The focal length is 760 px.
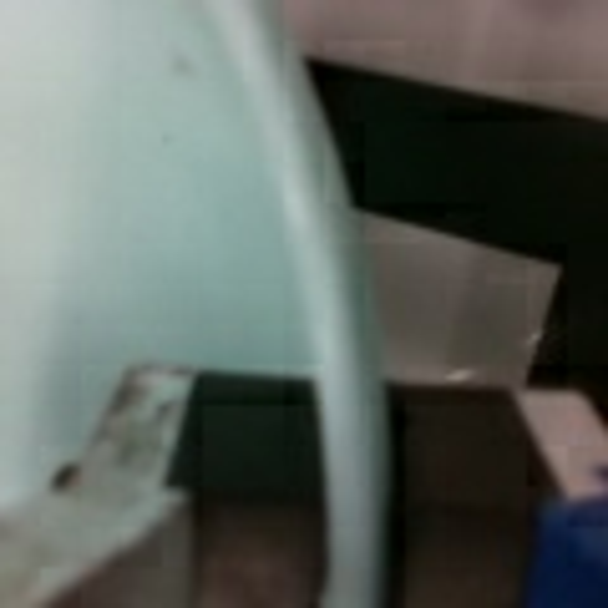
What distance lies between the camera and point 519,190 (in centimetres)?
12.4

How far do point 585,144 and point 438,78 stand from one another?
5.9 centimetres

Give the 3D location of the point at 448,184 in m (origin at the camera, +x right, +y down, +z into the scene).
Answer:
(0.020, -0.024, 0.129)

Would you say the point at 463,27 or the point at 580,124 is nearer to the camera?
the point at 580,124

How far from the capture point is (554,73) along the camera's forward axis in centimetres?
16.1

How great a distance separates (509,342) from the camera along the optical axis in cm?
18.2

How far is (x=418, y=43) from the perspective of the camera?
16.8 centimetres

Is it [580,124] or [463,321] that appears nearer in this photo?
[580,124]

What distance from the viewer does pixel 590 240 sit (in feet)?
0.398

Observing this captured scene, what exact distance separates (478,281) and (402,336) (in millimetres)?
23

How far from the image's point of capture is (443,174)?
12.9cm

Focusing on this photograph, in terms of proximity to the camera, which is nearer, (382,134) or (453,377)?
(382,134)

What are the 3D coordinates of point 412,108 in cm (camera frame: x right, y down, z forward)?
(1.4, -3.7, 12.9)

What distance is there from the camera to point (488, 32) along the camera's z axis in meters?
0.163

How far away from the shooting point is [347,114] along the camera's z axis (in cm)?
13.5

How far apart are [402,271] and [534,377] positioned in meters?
0.061

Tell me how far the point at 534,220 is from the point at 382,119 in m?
0.031

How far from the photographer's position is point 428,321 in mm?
186

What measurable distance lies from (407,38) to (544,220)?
6.7cm

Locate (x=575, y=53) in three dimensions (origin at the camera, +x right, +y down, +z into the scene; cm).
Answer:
(5.0, -5.6, 15.9)
